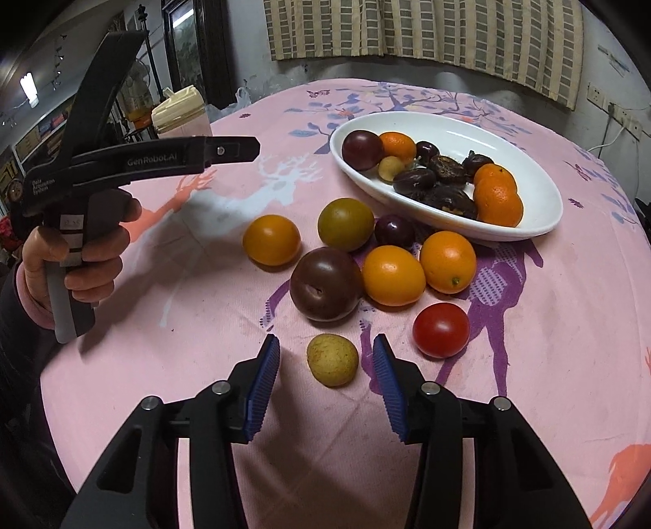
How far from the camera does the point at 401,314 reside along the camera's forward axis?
14.5cm

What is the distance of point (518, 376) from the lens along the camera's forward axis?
108mm

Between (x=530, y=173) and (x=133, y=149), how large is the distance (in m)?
0.36

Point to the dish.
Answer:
(540, 219)

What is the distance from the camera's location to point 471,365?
119 mm

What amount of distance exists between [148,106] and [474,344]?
2.91m

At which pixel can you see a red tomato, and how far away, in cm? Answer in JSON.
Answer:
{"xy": [442, 331], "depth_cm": 11.3}

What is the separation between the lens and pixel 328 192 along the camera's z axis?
224mm

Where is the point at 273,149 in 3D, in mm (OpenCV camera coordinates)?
(-73, -173, 303)

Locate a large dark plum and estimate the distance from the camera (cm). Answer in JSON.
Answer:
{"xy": [325, 285], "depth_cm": 12.5}

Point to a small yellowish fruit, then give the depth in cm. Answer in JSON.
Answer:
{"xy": [333, 359], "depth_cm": 11.2}

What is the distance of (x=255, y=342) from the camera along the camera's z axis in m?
0.14

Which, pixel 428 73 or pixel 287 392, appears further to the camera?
pixel 428 73

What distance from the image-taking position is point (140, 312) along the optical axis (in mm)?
162

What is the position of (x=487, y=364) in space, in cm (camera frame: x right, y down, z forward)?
(9.3, 5.1, 11.7)

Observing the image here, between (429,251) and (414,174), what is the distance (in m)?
0.07

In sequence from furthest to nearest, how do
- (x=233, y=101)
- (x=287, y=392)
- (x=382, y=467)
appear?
(x=233, y=101) > (x=287, y=392) > (x=382, y=467)

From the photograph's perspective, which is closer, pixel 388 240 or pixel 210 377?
pixel 210 377

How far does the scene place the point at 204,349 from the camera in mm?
140

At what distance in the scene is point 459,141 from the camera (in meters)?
0.27

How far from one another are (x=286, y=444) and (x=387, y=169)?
8.52 inches
